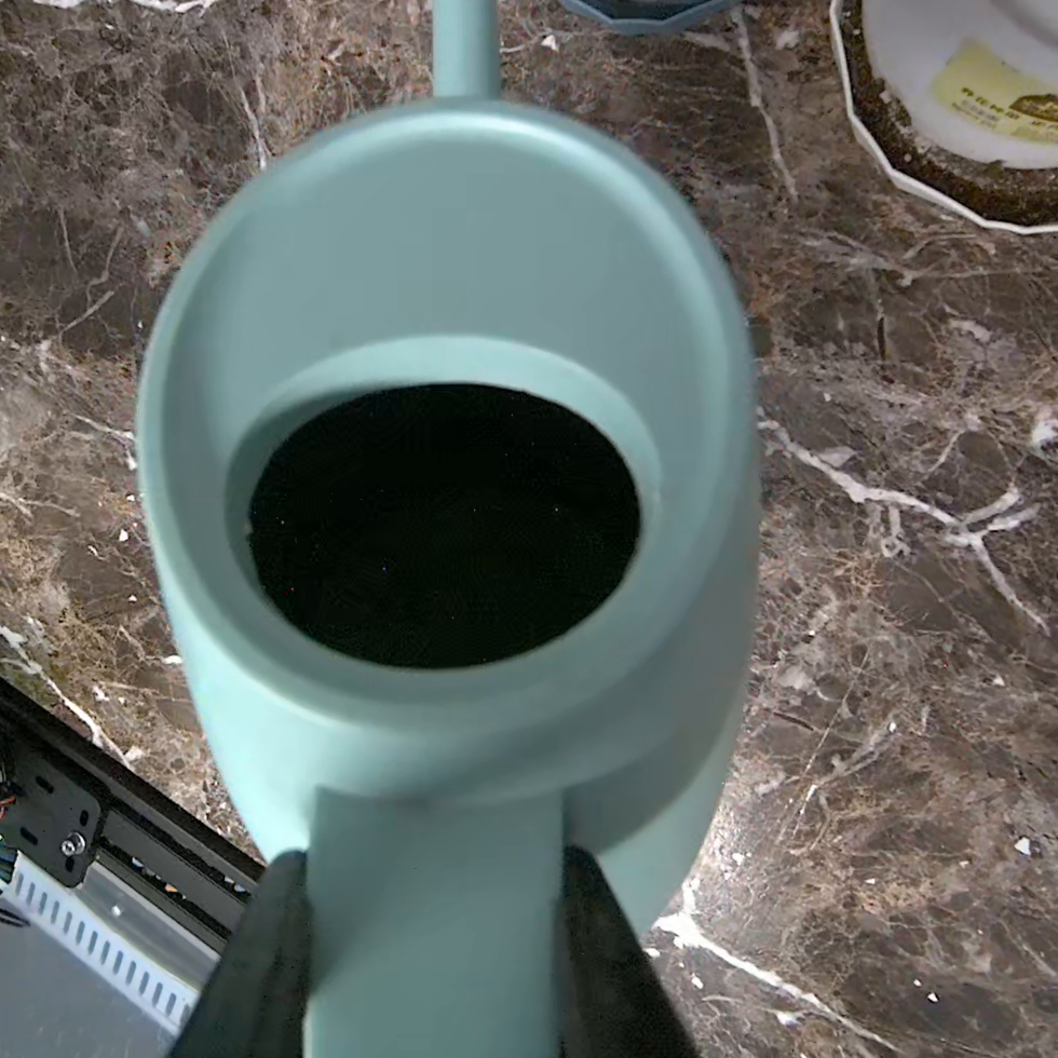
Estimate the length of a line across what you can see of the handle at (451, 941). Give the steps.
True size: about 2.4 cm
Edge pixels: (314, 941), (554, 941)
Size in pixels = 554 - 314 = 240 px
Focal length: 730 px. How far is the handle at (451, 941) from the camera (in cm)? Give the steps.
Depth = focal length * true size / size in pixels = 730 * 2.4 / 240 = 7.3 cm
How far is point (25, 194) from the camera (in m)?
0.440
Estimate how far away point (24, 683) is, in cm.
47.9
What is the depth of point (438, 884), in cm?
7.3
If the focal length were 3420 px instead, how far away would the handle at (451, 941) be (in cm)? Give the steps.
Depth = focal length * true size / size in pixels = 3420 * 2.4 / 240 = 34.2 cm
